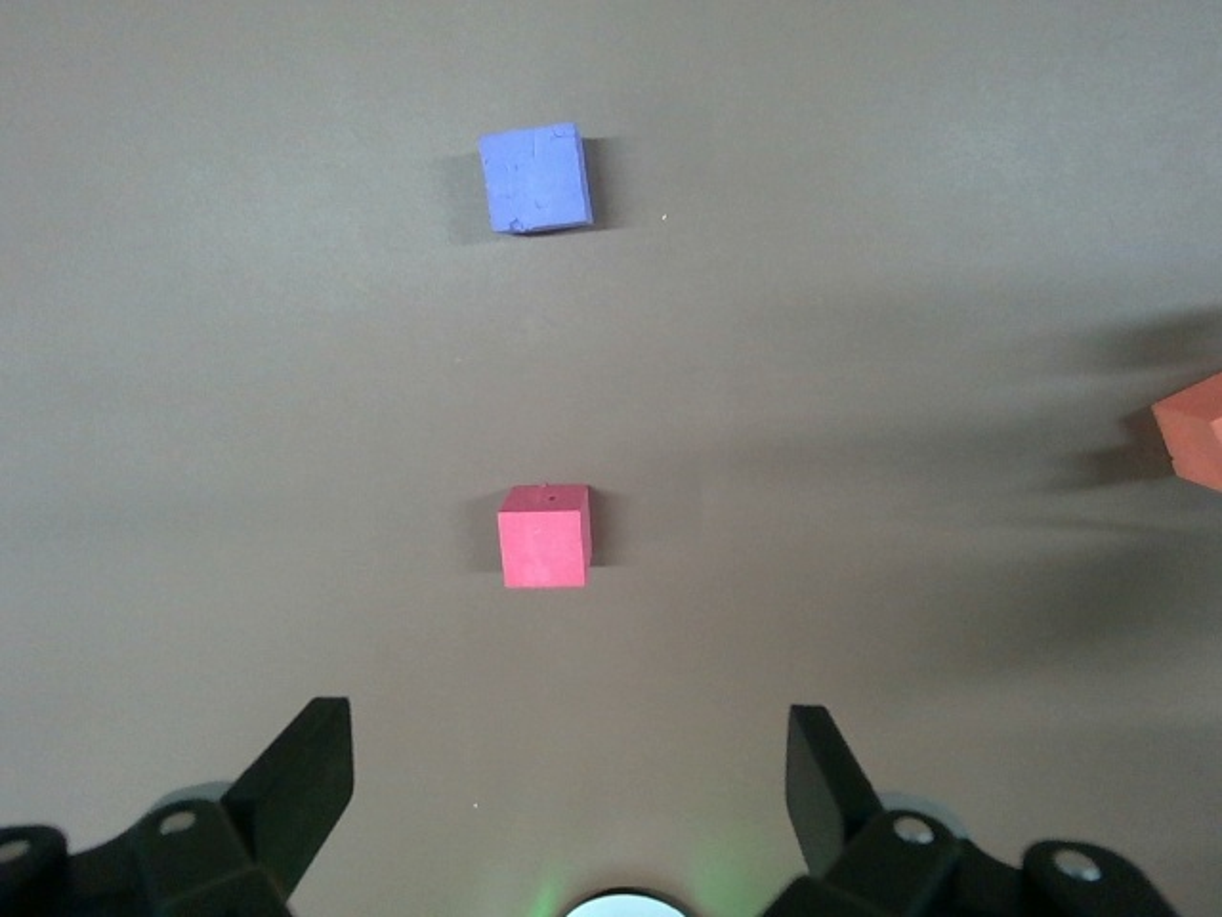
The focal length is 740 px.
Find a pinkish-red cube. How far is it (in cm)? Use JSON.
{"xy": [543, 535], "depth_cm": 53.3}
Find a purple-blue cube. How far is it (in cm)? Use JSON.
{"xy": [533, 178], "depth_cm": 46.1}
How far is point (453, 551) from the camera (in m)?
0.602
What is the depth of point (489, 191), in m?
0.464
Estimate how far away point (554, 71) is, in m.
0.498
